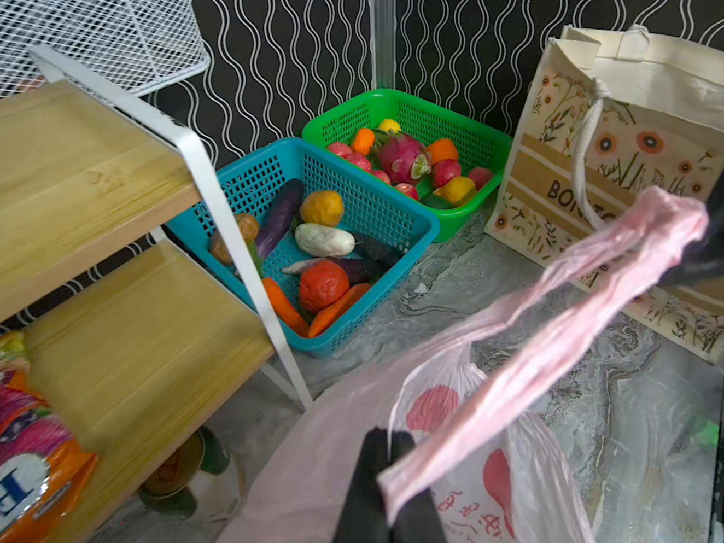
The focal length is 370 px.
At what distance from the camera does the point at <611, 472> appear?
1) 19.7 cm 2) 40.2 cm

2

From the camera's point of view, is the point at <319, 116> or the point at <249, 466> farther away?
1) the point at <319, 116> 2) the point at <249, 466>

1

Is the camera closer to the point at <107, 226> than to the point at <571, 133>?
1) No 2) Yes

2

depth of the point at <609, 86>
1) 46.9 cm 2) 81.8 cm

1

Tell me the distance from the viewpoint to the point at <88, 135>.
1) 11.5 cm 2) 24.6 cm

2

